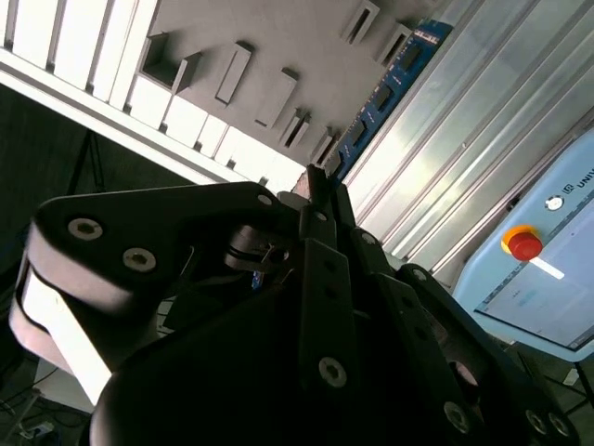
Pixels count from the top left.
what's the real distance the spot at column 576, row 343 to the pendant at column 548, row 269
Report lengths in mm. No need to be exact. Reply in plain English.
Looks like 149 mm.

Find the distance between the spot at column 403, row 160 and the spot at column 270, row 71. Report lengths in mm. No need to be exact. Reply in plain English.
Somewhere around 162 mm.

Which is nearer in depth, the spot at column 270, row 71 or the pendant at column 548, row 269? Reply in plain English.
The nearer one is the spot at column 270, row 71.

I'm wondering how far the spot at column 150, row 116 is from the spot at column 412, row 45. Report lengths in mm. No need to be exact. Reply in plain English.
About 313 mm.

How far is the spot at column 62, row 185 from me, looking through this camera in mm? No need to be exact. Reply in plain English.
Close to 1363 mm.

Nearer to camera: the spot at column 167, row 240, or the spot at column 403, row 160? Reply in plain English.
Should be the spot at column 167, row 240.

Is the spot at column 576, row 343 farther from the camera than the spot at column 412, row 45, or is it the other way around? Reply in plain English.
the spot at column 576, row 343

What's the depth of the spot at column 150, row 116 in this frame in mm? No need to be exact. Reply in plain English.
I'd estimate 378 mm.

